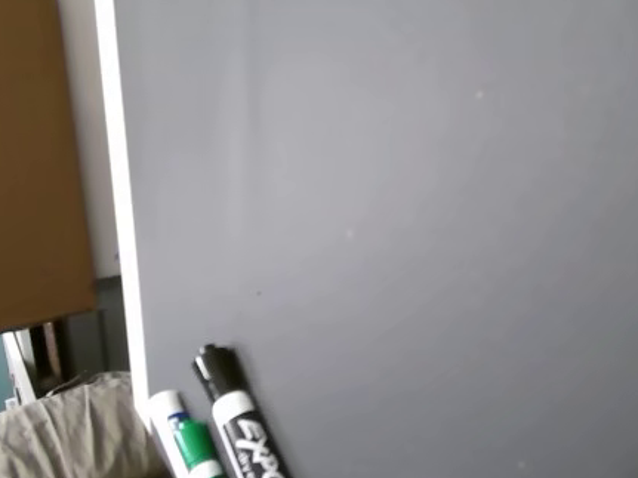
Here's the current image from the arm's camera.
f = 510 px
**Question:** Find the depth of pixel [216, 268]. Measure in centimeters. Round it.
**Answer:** around 24 centimeters

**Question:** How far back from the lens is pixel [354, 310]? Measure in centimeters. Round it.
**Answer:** around 15 centimeters

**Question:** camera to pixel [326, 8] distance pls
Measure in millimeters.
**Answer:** around 132 millimeters

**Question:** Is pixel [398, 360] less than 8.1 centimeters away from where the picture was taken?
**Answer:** no

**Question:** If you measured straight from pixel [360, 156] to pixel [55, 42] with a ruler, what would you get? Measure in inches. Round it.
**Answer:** around 19 inches

